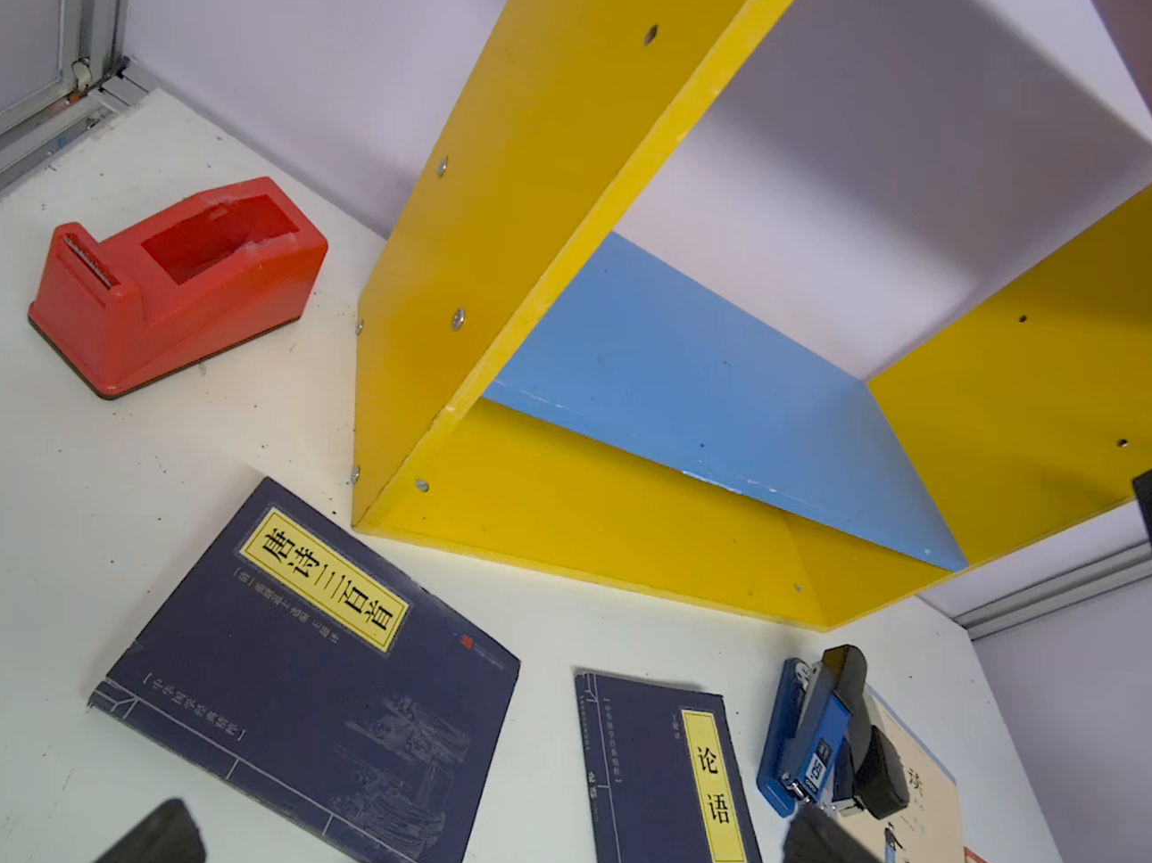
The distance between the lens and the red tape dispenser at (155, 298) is 31.6 cm.
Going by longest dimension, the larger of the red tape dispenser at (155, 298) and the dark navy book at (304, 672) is the dark navy book.
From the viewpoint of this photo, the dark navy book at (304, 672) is 31.3 cm away.
